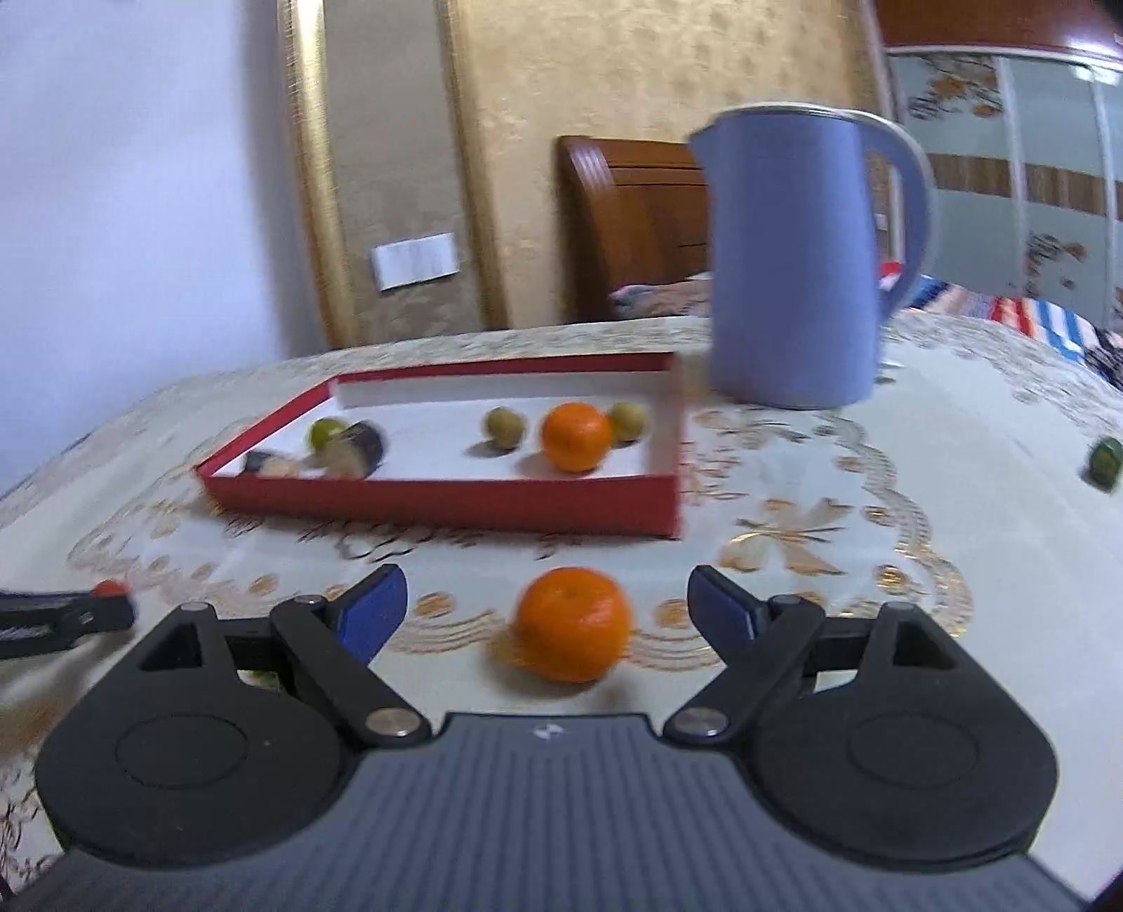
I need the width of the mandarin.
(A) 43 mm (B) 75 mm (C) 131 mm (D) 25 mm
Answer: (A)
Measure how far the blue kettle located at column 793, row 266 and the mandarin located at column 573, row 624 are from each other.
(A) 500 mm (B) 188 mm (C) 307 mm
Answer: (C)
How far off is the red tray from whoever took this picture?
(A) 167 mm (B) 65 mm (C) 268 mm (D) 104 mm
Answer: (C)
